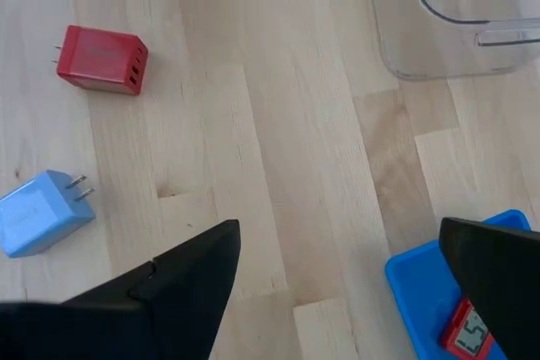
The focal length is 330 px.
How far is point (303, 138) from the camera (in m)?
0.295
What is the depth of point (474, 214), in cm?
29.6
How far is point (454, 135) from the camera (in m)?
0.305
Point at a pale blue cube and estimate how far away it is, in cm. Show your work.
Pixel: (40, 212)
Endpoints: (25, 184), (59, 240)
Size in pixels = sqrt((59 - 25)^2 + (240 - 184)^2) = 66 px
Physical size: about 5.0 cm
Depth = focal length * physical size / size in pixels = 330 * 5.0 / 66 = 25.0 cm
